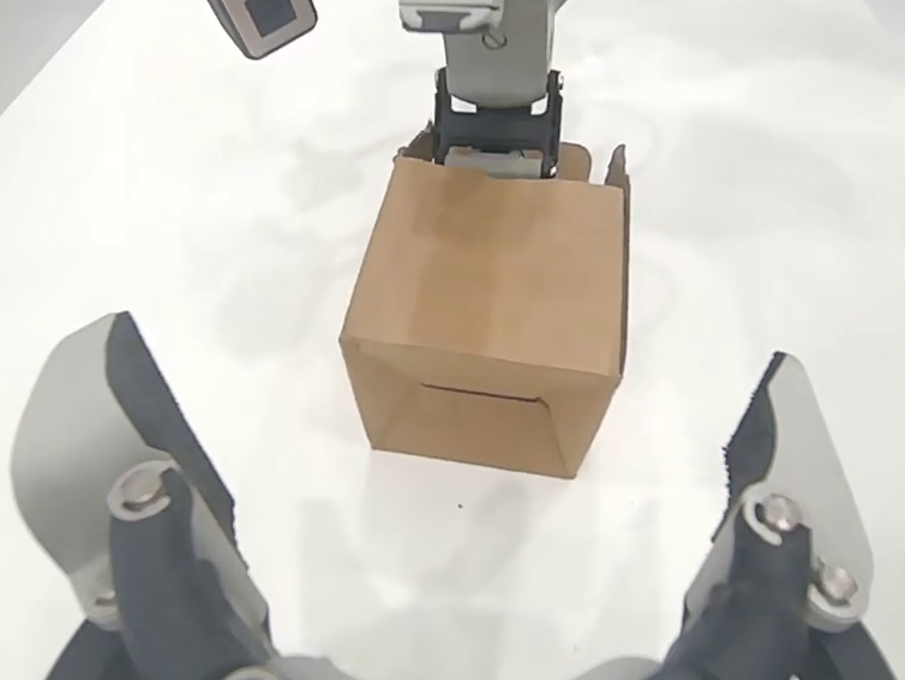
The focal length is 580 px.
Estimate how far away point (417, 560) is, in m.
0.20
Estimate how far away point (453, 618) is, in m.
0.19
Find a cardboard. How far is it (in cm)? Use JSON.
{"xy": [487, 318], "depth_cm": 16.9}
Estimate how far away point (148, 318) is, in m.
0.26
